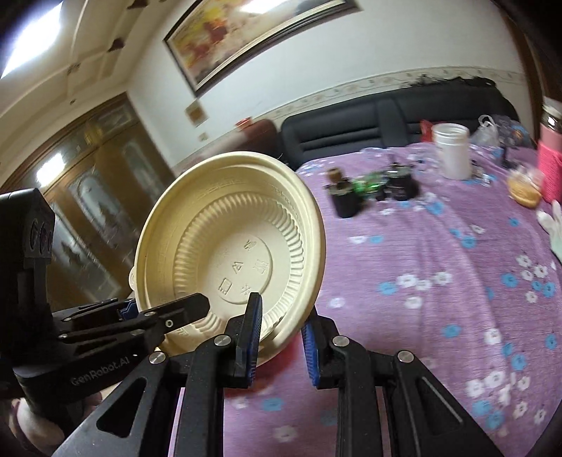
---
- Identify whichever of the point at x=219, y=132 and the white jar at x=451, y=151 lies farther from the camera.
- The point at x=219, y=132
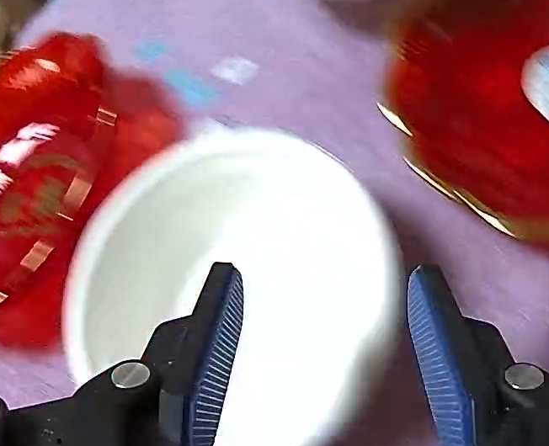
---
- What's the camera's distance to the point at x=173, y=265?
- Approximately 22.9 centimetres
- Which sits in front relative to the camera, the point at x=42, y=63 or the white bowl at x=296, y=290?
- The white bowl at x=296, y=290
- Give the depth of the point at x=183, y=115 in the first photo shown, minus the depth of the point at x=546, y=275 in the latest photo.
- 200.6 centimetres
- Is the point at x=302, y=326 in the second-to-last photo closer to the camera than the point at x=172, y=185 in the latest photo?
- Yes
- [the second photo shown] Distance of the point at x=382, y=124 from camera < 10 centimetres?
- No
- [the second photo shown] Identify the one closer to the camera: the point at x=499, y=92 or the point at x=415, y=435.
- The point at x=415, y=435
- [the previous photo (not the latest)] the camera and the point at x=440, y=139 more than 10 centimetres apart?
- Yes
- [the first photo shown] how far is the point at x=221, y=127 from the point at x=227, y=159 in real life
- Approximately 237.5 centimetres
